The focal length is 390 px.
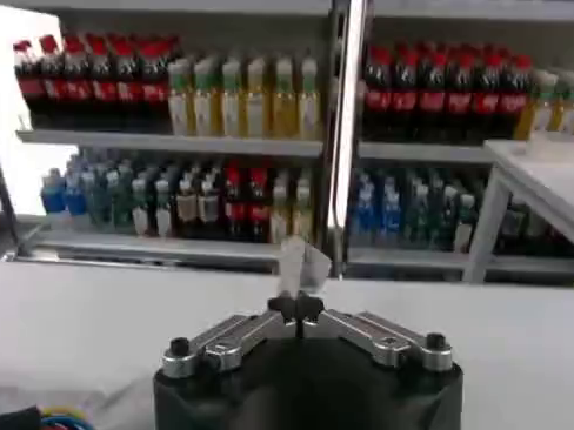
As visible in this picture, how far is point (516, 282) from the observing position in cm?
116.8

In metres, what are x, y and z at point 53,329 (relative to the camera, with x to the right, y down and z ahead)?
(-0.194, 0.095, 0.319)

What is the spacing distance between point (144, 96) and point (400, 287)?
37.18 inches

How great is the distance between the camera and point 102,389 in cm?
26.9

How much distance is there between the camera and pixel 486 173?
4.113 feet

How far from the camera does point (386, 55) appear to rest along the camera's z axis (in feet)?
3.444

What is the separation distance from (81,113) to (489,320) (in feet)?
3.794

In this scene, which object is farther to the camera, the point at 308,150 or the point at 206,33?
the point at 206,33

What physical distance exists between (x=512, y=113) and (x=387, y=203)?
40.0 cm

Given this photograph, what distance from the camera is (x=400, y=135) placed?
3.578ft

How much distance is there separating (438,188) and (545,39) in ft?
2.044

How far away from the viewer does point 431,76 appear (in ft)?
3.334

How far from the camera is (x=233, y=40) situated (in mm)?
1310

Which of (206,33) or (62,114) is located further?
(206,33)

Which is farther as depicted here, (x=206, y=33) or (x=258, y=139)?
(x=206, y=33)

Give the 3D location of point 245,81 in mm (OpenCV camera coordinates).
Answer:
(-115, -369, 1085)

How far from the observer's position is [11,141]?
1.836 m

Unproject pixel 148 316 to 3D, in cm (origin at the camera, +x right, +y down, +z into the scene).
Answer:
(-12.0, 8.8, 33.5)

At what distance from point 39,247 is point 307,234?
841 millimetres

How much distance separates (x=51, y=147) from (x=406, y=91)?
163.8 cm

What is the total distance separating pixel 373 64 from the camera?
1021mm
